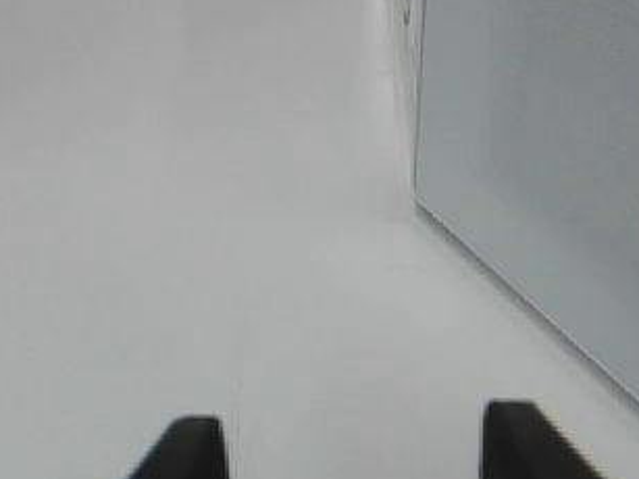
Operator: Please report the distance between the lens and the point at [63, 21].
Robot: The depth is 718 millimeters.
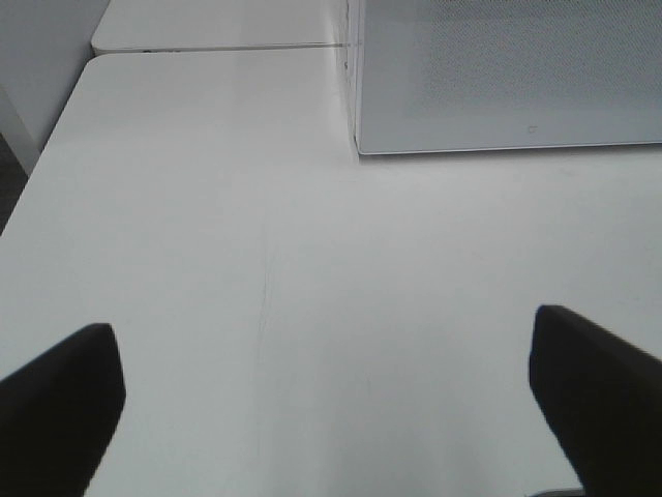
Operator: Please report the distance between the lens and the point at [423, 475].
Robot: The depth is 343 millimeters.
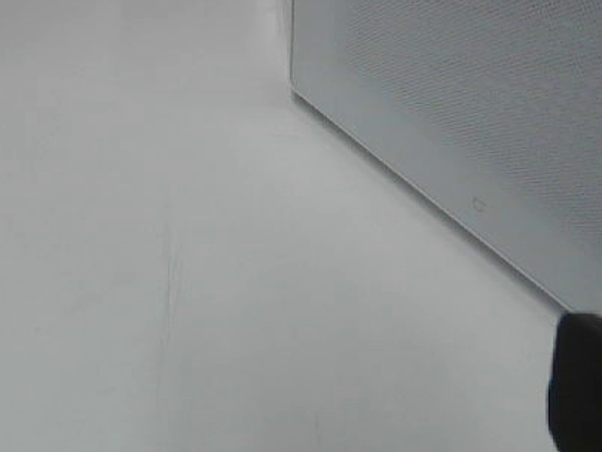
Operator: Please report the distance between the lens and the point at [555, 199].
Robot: The depth is 403 millimeters.
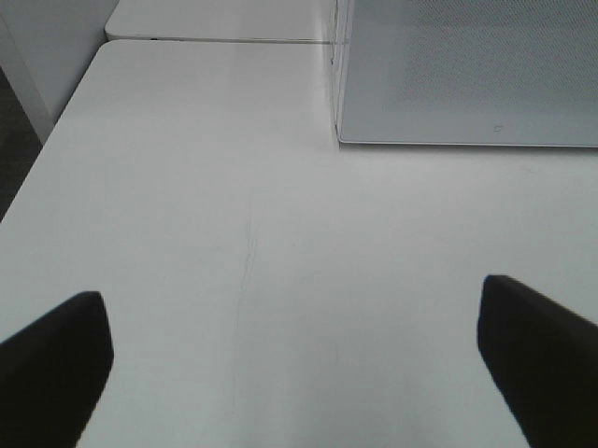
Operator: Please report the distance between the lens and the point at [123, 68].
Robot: The depth is 698 millimeters.
